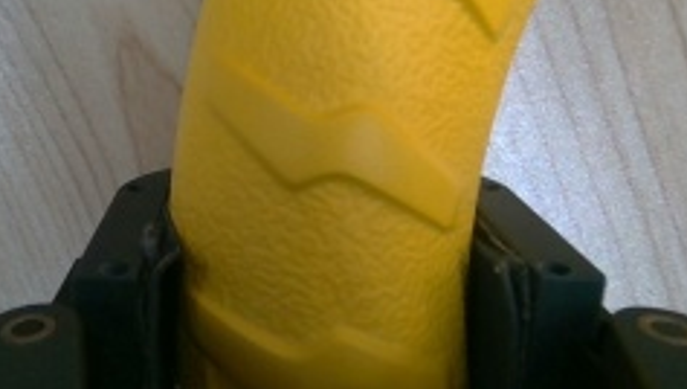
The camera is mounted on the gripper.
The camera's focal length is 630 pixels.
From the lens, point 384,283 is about 2.5 inches away.
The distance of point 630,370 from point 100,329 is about 2.2 inches.
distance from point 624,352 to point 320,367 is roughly 1.2 inches
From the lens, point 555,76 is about 4.4 inches away.
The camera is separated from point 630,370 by 2.6 inches.
